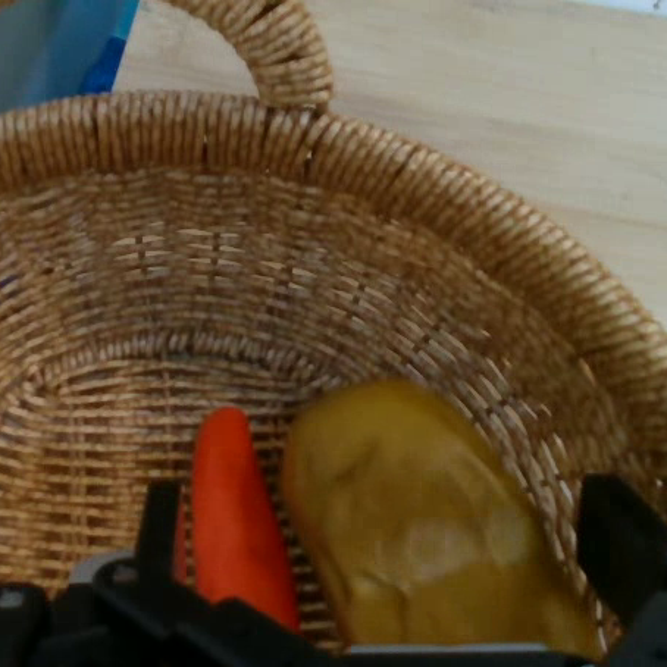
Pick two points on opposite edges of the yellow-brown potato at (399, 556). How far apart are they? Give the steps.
Actual size ≈ 5.0 cm
Endpoints: (328, 592), (524, 494)
Size in pixels = √((524 - 328)² + (592 - 494)²) = 219 px
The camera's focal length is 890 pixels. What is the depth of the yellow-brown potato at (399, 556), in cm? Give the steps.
Distance = focal length × actual size / size in pixels = 890 × 5.0 / 219 = 20.3 cm
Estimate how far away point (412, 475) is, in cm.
20.1
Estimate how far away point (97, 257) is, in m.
0.25
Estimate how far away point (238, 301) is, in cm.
25.9
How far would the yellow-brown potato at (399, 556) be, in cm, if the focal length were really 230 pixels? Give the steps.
Distance = focal length × actual size / size in pixels = 230 × 5.0 / 219 = 5.3 cm
